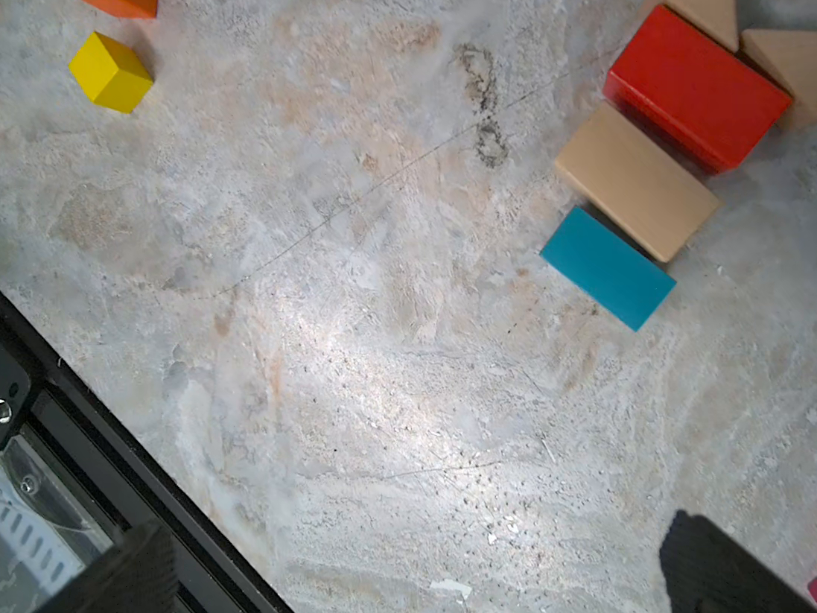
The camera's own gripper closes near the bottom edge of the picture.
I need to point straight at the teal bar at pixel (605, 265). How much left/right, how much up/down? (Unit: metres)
0.079 m right; 0.006 m up
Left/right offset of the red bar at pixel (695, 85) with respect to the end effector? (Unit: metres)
0.108 m right
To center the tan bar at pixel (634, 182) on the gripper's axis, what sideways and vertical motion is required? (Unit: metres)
0.086 m right; 0.037 m up
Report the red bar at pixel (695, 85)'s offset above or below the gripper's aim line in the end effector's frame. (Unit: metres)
0.070 m up
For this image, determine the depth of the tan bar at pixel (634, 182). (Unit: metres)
About 0.199 m
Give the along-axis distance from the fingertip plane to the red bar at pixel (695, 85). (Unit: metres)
About 0.146 m
